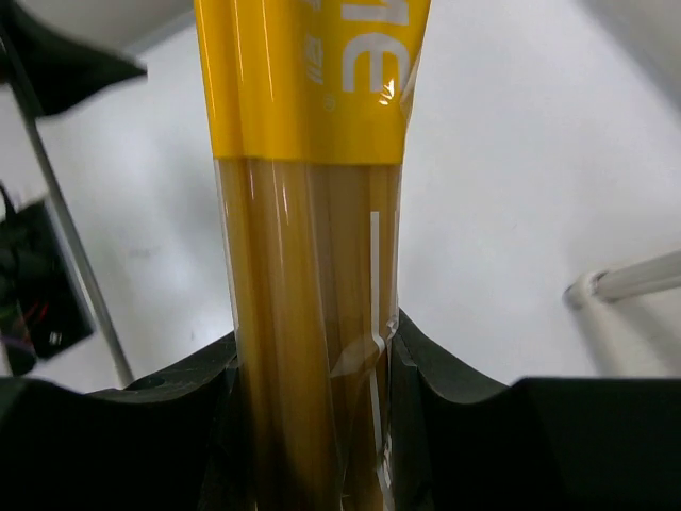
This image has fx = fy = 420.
Of the spot at pixel x=216, y=227 and the spot at pixel x=235, y=180, the one with the larger depth is the spot at pixel x=216, y=227.
The photo places the spot at pixel x=101, y=300 at a depth of 20.2 in.
From the viewpoint of this photo, the spot at pixel x=25, y=313 is 20.2 in away.
Measured from the camera, the spot at pixel x=164, y=315 is 19.6 in away.
In this image, the depth of the spot at pixel x=377, y=166 is roughly 3.6 in.
Relative to the camera, the spot at pixel x=203, y=223 sits at a depth of 20.4 in.
